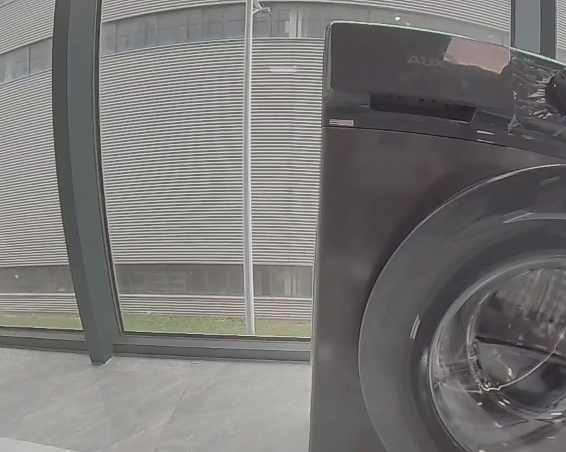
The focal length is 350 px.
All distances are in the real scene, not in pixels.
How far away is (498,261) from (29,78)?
1555 millimetres

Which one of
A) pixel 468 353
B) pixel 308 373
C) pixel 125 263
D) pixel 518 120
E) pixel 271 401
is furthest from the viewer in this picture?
pixel 125 263

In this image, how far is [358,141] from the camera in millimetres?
392

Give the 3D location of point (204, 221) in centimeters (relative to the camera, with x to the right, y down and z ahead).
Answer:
(-26.7, -2.1, 119.6)

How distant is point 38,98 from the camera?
3.775 feet

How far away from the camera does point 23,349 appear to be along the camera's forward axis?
4.081 feet

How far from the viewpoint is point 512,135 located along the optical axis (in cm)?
36.4

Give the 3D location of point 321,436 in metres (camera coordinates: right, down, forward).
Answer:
(0.057, 0.317, 0.460)

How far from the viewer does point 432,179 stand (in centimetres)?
38.7

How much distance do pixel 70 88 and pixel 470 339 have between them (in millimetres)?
1268

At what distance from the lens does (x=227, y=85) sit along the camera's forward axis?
111.7 cm

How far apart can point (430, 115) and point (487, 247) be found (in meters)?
0.167

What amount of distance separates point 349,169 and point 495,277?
0.233 m

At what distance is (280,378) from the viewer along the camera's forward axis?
107.6cm

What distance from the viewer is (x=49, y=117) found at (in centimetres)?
115.3

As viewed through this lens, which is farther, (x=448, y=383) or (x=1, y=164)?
(x=1, y=164)

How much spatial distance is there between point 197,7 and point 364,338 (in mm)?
1169

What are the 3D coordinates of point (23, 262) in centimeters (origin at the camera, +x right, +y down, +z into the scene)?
(-107.2, 9.3, 125.8)

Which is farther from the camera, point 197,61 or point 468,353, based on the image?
point 197,61

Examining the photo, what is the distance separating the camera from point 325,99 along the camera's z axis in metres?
0.394

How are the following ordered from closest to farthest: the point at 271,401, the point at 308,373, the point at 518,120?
the point at 518,120, the point at 271,401, the point at 308,373

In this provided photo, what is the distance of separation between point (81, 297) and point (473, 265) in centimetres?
121.1

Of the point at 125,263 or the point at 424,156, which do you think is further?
the point at 125,263
